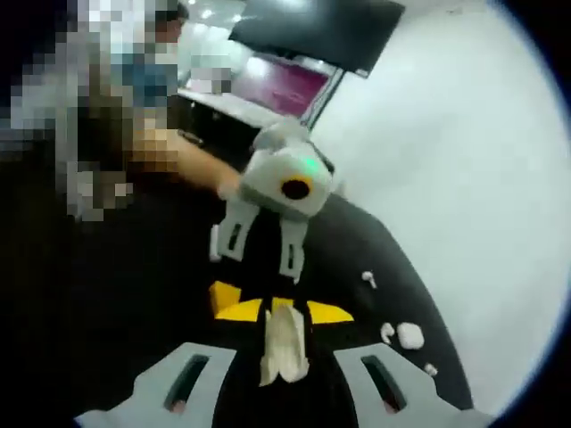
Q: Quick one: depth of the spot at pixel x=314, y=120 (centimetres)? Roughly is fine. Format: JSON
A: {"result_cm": 209}
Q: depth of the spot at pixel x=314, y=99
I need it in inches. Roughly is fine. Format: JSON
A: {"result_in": 21}
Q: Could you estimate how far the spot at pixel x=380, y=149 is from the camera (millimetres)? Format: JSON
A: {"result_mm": 847}
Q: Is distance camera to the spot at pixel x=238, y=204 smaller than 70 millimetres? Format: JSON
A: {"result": false}
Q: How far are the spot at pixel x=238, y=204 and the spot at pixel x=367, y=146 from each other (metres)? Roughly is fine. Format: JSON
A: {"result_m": 1.03}
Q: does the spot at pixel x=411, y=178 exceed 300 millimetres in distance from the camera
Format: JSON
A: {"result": true}
